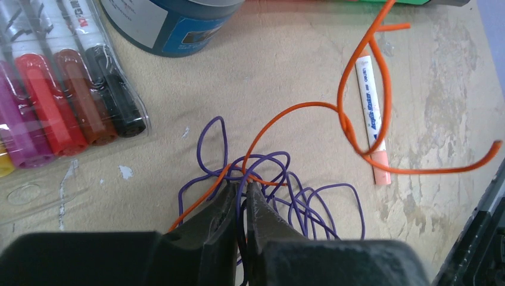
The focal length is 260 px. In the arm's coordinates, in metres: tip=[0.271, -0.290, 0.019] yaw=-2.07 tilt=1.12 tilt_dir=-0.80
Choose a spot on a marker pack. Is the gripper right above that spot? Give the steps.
Marker pack: at (72, 109)
Spot straight below the gripper: (235, 189)
Offset right in the picture ≈ -0.085 m
Offset up in the picture ≈ 0.030 m
Picture right, in the arm's axes = (cos(yaw), sin(yaw)) = (cos(-2.07), sin(-2.07)) = (-0.479, -0.878)
Picture up, in the arm's axes = (-sin(yaw), cos(yaw)) = (0.878, -0.479)
Move = offset right × picture right + offset up × picture up = -0.085 × (-0.479, -0.878) + 0.030 × (0.878, -0.479) = (0.067, 0.060) m
Target = tip + move = (0.271, -0.290) + (0.067, 0.060) = (0.338, -0.230) m
Length of the move = √(0.067² + 0.060²) = 0.090 m
Lined up (within 0.02 m)? 0.090 ≥ 0.02, so no
